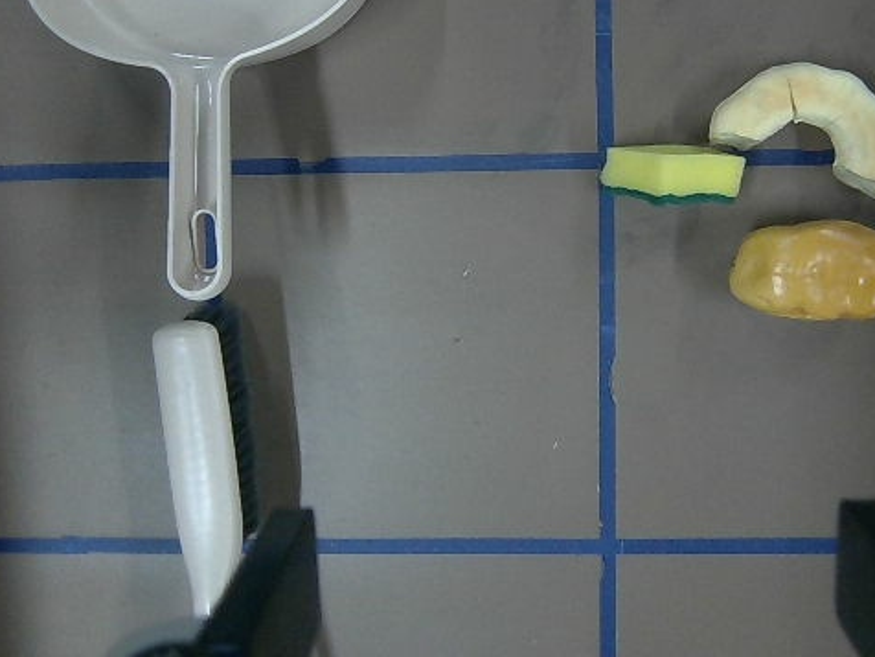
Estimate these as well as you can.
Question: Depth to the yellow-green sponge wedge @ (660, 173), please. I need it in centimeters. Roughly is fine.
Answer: 47 cm.

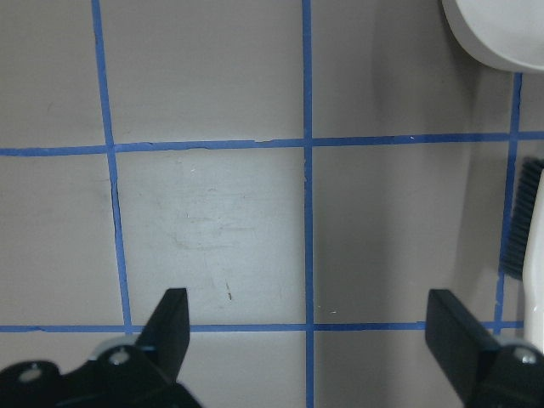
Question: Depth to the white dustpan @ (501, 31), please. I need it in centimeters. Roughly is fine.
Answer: 44 cm.

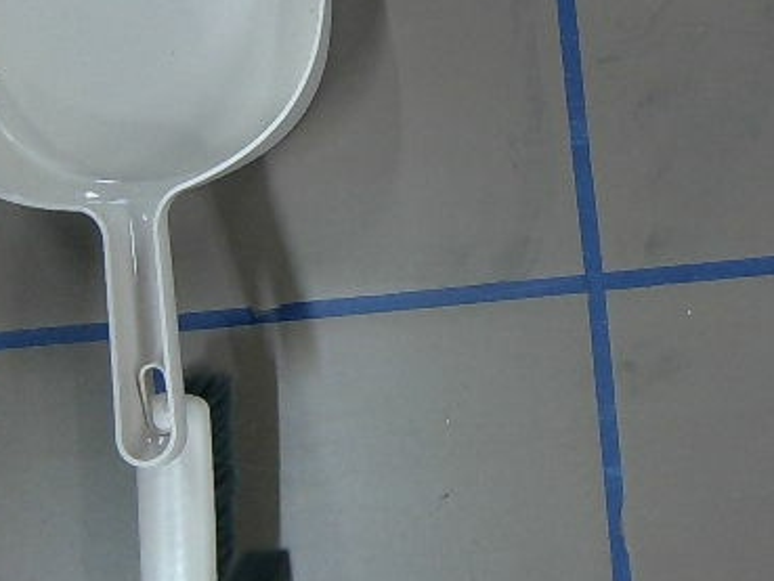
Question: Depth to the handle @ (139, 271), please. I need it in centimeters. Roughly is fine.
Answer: 47 cm.

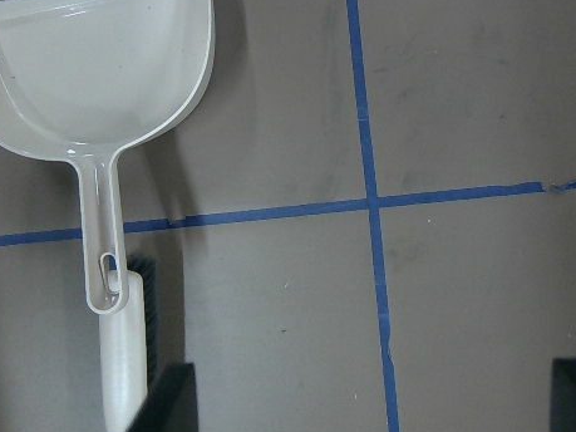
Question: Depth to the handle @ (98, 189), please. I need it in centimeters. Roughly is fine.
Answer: 47 cm.

